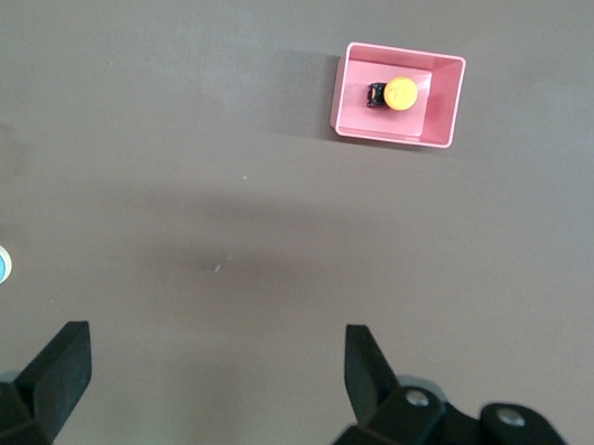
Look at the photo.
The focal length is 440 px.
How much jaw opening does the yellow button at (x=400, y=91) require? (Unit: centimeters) about 4 centimeters
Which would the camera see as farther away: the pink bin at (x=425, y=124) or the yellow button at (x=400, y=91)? the pink bin
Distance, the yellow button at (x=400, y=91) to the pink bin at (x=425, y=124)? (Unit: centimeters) about 11 centimeters
